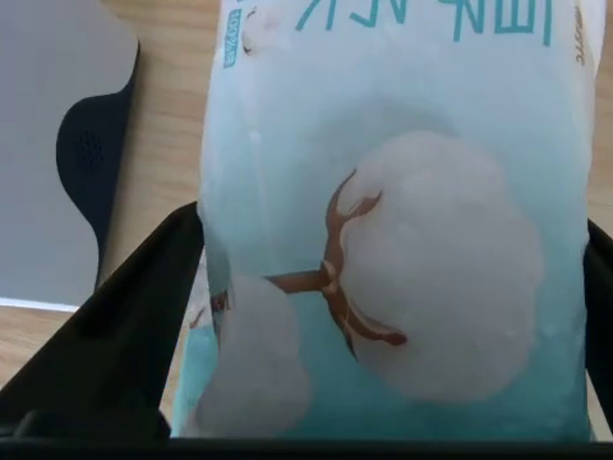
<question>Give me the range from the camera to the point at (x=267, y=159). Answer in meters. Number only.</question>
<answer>0.081</answer>
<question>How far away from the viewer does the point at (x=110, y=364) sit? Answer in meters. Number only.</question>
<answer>0.073</answer>
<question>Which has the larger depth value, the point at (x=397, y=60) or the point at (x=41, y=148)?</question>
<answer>point at (x=41, y=148)</answer>
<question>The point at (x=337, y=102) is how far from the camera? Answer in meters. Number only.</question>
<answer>0.080</answer>
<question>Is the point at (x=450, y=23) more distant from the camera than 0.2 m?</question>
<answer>no</answer>
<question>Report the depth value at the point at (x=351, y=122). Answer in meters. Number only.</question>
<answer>0.080</answer>
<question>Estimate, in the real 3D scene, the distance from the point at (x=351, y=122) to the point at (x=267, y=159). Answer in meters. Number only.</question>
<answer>0.018</answer>
